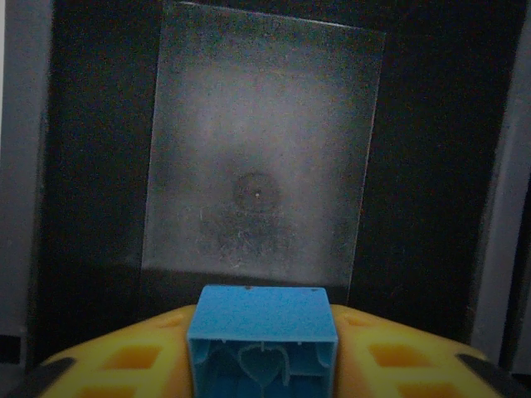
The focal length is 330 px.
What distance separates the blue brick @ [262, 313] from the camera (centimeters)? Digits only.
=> 7.5
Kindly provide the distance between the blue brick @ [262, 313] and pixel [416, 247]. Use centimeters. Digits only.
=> 6.0
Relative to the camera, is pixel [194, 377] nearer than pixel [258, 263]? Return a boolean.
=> True
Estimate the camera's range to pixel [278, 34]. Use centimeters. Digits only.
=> 14.0
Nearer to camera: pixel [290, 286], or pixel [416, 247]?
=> pixel [416, 247]
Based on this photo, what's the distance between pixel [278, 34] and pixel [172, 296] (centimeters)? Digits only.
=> 12.6
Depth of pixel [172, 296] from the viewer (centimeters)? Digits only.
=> 15.0
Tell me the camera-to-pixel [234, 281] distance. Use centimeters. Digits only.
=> 15.1
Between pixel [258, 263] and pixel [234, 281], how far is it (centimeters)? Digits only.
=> 1.4
